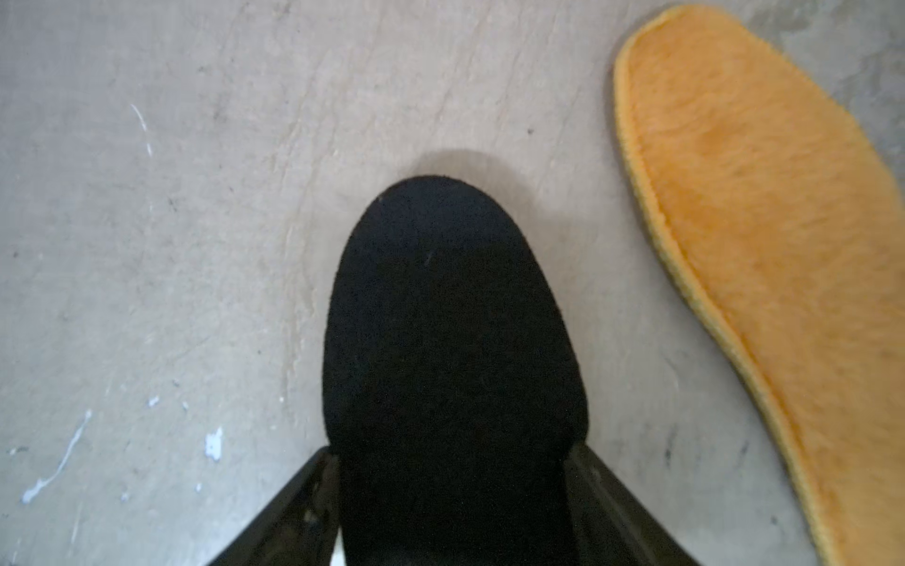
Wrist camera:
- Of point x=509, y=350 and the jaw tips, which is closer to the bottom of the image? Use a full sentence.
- The jaw tips are nearer the bottom of the image than point x=509, y=350.
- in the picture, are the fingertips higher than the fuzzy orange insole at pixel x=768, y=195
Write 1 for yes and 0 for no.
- 0.
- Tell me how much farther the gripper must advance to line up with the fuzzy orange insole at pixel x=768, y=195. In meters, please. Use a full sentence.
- The forward distance from the fingertips along the approach axis to the fuzzy orange insole at pixel x=768, y=195 is 0.037 m.
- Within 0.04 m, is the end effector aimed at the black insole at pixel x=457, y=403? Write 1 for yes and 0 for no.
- 1
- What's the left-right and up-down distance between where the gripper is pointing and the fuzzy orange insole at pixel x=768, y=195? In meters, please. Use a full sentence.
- To aim the arm at the fuzzy orange insole at pixel x=768, y=195, jog it 0.097 m right and 0.067 m up.
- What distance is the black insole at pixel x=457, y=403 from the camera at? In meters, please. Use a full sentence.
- The depth of the black insole at pixel x=457, y=403 is 0.090 m.
